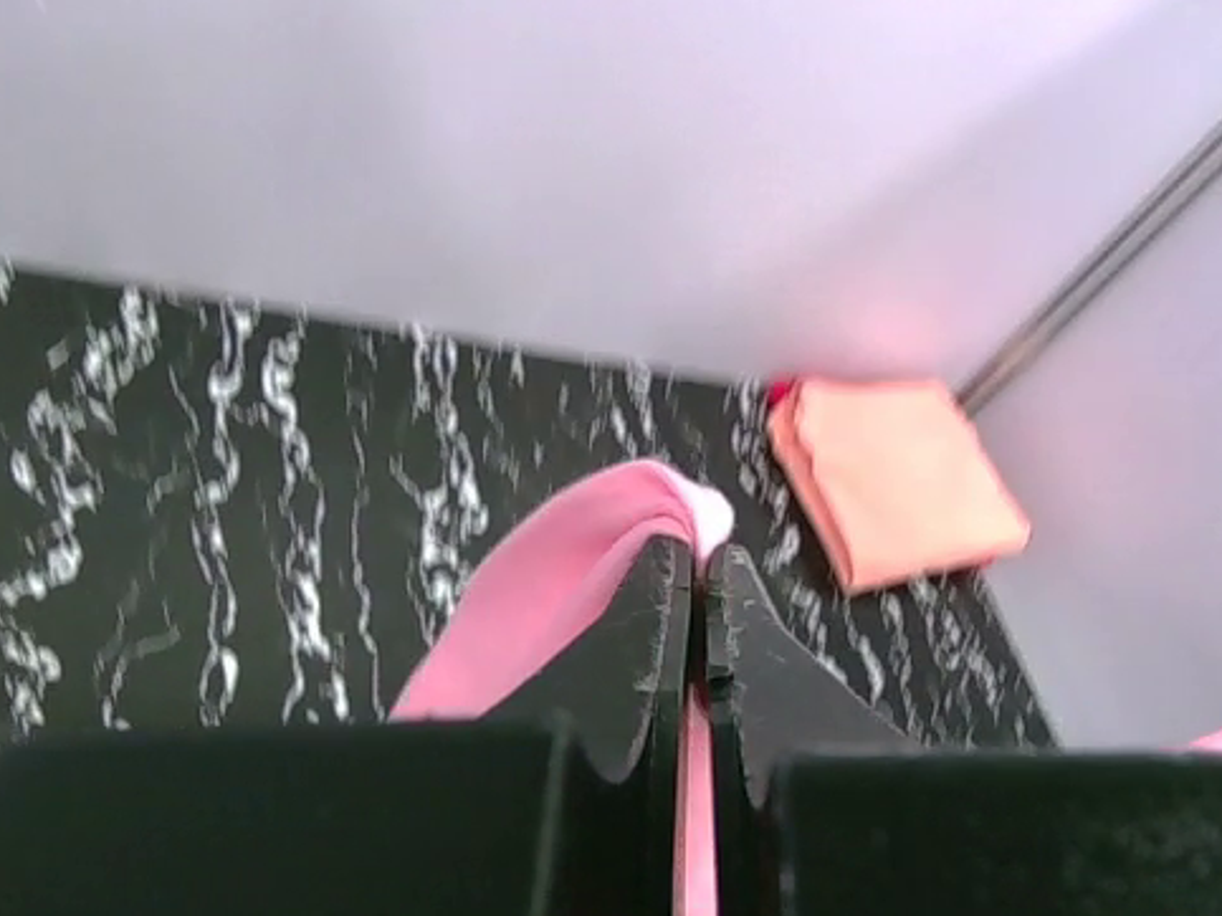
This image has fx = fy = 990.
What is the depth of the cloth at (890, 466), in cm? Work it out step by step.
Actual size ≈ 22.1 cm
Endpoints: (850, 385), (942, 571)
Apparent size = √((942 - 850)² + (571 - 385)²) = 208 px
Depth = focal length × actual size / apparent size = 990 × 22.1 / 208 = 105.2 cm
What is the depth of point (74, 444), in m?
0.681
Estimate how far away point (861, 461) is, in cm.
102.0
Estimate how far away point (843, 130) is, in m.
0.834
